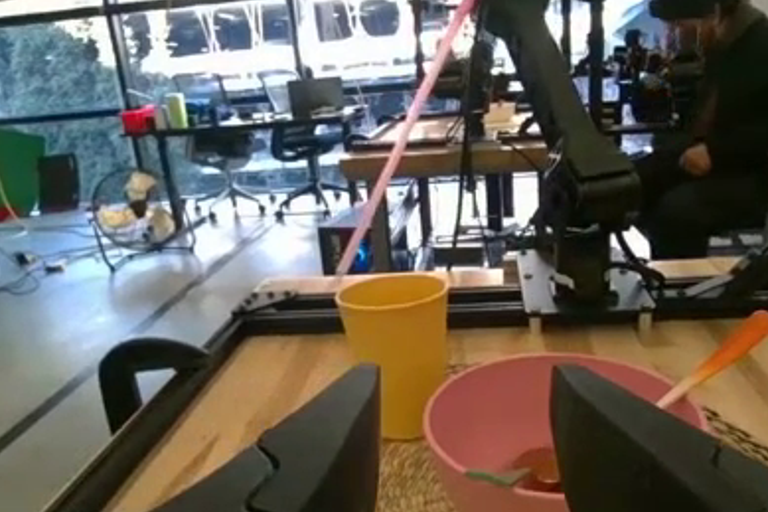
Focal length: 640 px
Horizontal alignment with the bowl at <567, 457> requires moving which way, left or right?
Right
